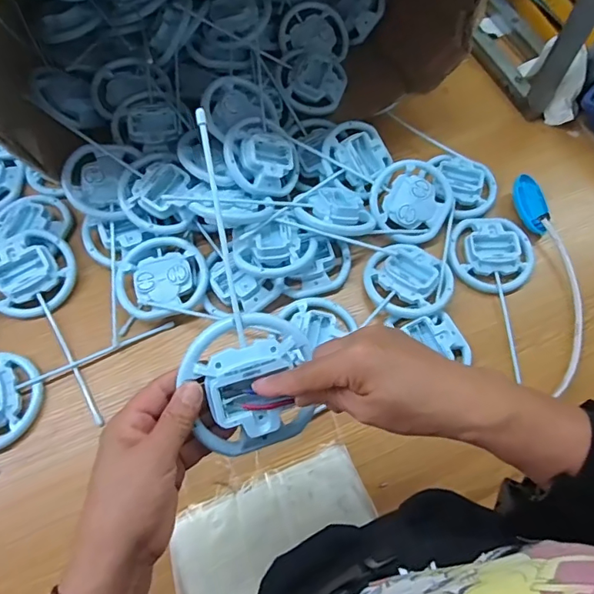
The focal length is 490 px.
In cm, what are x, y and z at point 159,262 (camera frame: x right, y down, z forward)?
(-16.3, -4.4, 59.1)

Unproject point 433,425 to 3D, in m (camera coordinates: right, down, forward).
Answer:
(0.086, 0.078, 0.307)

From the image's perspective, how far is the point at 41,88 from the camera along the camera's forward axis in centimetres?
62.8

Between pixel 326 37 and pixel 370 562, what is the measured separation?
2.116 feet

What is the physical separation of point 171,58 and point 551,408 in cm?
63.3

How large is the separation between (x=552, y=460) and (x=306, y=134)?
0.487 m

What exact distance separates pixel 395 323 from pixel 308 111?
312 mm

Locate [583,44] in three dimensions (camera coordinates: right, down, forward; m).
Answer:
(0.363, -0.321, 0.571)

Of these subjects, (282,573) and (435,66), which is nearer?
(282,573)

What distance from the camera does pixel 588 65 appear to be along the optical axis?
0.600 meters

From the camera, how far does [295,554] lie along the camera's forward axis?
1.271ft

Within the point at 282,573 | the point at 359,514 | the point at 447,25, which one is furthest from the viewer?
the point at 447,25

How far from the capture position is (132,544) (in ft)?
1.004

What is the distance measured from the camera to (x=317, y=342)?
553mm

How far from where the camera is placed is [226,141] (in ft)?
1.857

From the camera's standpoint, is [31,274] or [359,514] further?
[31,274]

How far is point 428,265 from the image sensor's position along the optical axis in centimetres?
56.4

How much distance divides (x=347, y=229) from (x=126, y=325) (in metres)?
0.284

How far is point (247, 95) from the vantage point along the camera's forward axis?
618 mm

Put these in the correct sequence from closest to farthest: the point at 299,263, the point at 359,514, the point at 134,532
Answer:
the point at 134,532 < the point at 359,514 < the point at 299,263

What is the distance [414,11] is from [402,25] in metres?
0.025

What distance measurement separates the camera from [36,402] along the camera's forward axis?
0.571 m

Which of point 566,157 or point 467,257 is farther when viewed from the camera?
point 566,157
